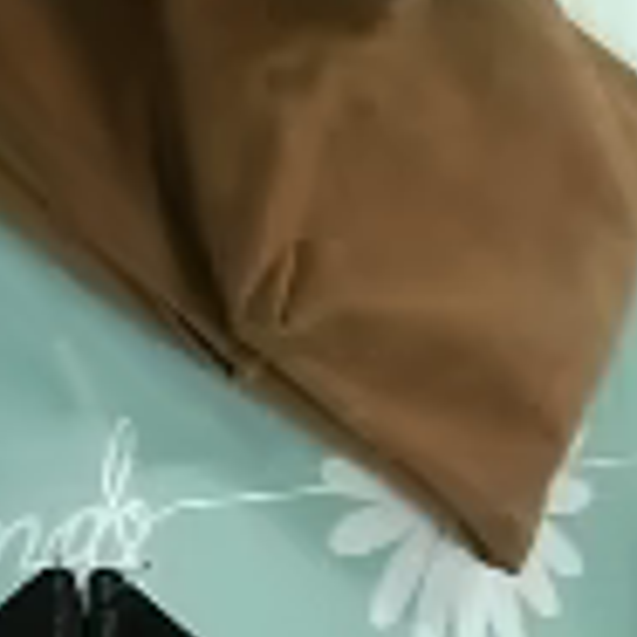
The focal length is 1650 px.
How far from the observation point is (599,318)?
57.0cm

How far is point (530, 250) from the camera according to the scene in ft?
1.82

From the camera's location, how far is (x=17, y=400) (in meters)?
0.44

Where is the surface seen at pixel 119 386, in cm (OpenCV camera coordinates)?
(-5.6, 1.9, 46.0)

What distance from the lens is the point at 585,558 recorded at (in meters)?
0.57

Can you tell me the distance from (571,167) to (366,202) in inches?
3.72

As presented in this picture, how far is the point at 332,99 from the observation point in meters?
0.52

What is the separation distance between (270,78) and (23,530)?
0.516 feet

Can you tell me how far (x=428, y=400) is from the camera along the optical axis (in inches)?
20.24

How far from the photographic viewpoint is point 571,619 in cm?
56.5

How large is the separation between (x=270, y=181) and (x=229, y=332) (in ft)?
0.15

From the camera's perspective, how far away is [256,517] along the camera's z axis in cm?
48.5

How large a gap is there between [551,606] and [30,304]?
0.711 feet

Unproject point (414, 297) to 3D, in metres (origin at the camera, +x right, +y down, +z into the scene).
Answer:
(0.029, -0.006, 0.512)

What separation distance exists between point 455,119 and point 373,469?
120 millimetres

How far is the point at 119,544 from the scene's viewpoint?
0.45m

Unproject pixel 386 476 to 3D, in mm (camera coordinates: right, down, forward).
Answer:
(21, 49, 518)

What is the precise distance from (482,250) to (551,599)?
120 millimetres
